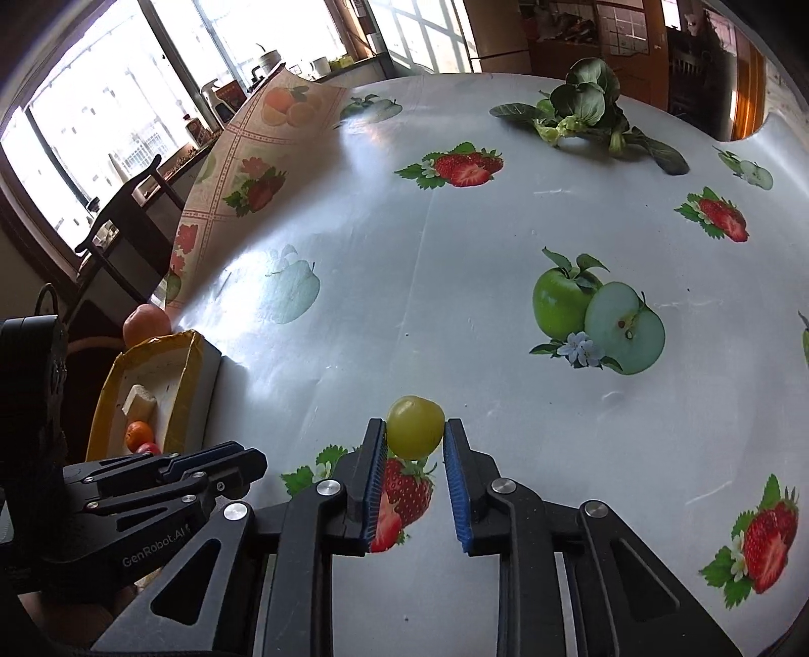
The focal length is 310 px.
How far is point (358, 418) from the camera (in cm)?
18.4
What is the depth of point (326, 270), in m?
0.244
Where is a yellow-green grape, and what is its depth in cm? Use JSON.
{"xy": [414, 420], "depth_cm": 11.3}
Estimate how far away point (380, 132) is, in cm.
29.1
